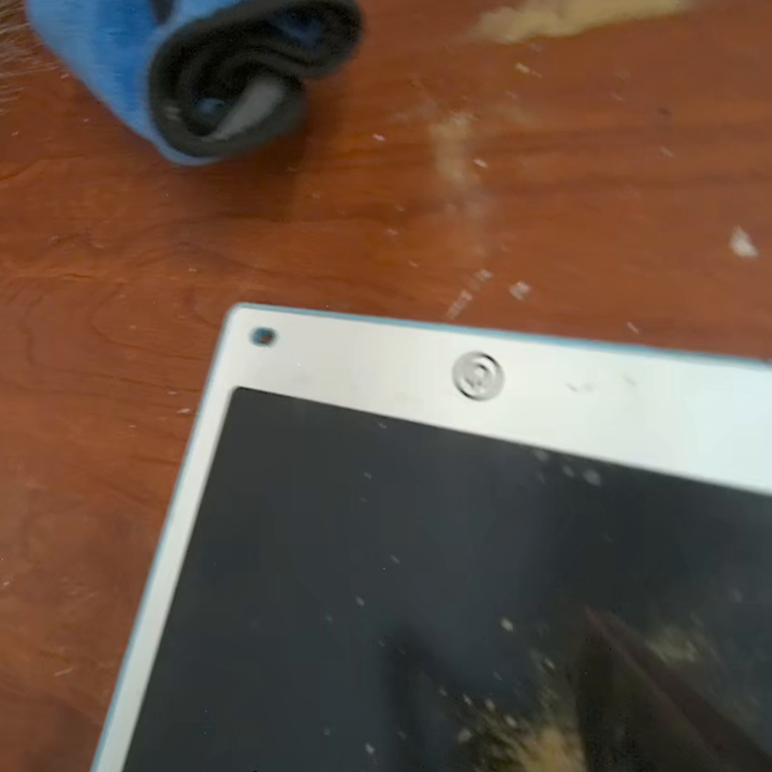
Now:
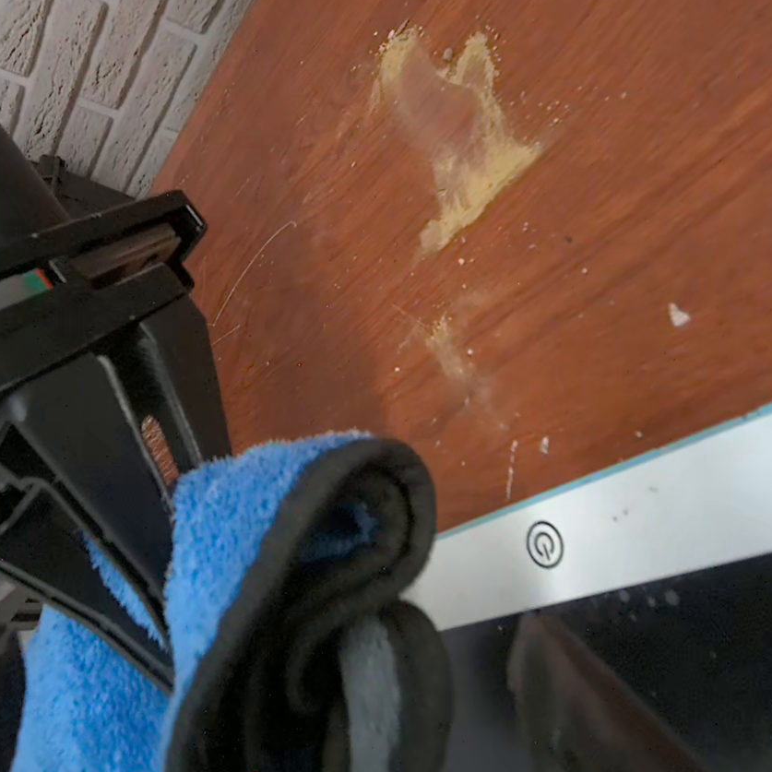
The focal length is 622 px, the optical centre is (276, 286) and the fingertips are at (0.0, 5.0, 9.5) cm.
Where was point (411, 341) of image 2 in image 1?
[412, 118]
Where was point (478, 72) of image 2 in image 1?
out of view
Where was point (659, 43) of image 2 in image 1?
out of view
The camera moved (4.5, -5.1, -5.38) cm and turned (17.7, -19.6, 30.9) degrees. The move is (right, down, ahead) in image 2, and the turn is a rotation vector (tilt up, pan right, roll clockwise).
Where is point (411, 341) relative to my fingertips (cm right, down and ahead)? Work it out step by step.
Match in image 1: (412, 118)
Lens distortion: small
With the camera's turn undone = (412, 118) rotated by (-17.7, 19.6, -30.9) degrees = (571, 191)
Disparity in x = 571 − 411 = 160 px
Pixels from centre = 571 − 276 = 295 px
Depth = (focal length × move right − pixels from centre × move ahead) / disparity = (622 × 4.5 − 295 × (-5.38)) / 160 = (2799 − (-1587.1)) / 160 = 4386.1 / 160 = 27.4 cm
Right of the camera = (x − centre x) × depth / focal length = (411 − 276) × 27.4 / 622 = 5.9 cm
Down from the camera = (y − centre y) × depth / focal length = (341 − 286) × 27.4 / 622 = 2.4 cm
Offset = (right, down, depth) − fingertips = (5.9, 2.4, 27.4) − (0.0, 5.0, 9.5) = (5.9, -2.6, 17.9) cm
If I closed now, would that point be between the fingertips? no
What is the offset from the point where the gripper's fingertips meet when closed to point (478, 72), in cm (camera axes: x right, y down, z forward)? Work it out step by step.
Match in image 1: out of view, so can't triangulate
Estimated depth ≈ 26.3 cm
Right of the camera ≈ 8.5 cm
Down from the camera ≈ -8.5 cm
Offset = (right, down, depth) − fingertips = (8.5, -8.5, 26.3) − (0.0, 5.0, 9.5) = (8.5, -13.5, 16.8) cm
If I closed now, would that point be between the fingertips? no
